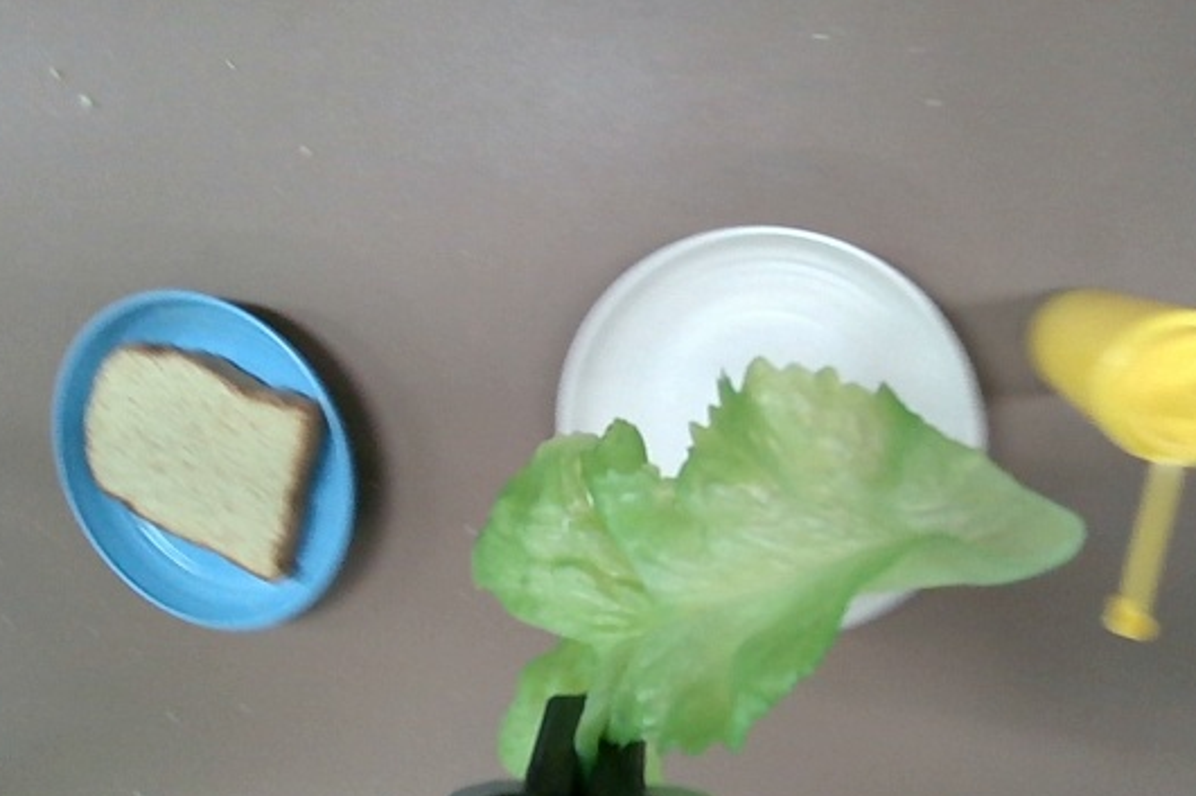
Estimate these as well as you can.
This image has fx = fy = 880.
For the blue plate at 179,576, the width is 0.207m.
The camera's distance to the blue plate at 179,576 comes out to 0.529m.
Along the camera's viewing axis, the lettuce at 693,589 is 0.142m out.
The bread at 208,452 is at a depth of 0.494m.
